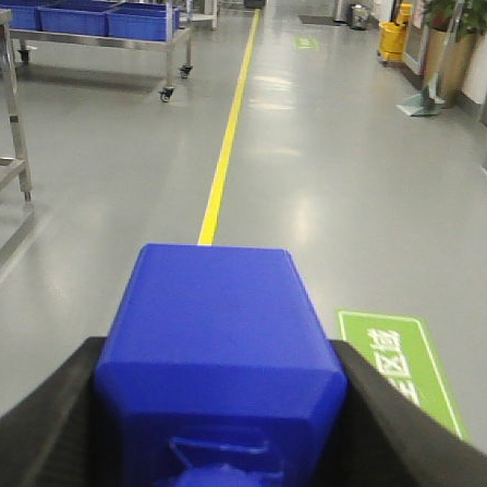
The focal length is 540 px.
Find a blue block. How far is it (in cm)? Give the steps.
Pixel: (221, 375)
Opposite edges: (96, 392), (335, 359)
Apparent span = sqrt((335 - 96)^2 + (392 - 359)^2) = 241 px
True span: about 4.5 cm
Distance = focal length * true span / apparent span = 540 * 4.5 / 241 = 10.1 cm
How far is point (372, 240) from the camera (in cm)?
226.8
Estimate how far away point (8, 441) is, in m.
0.076
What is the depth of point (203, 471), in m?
0.085
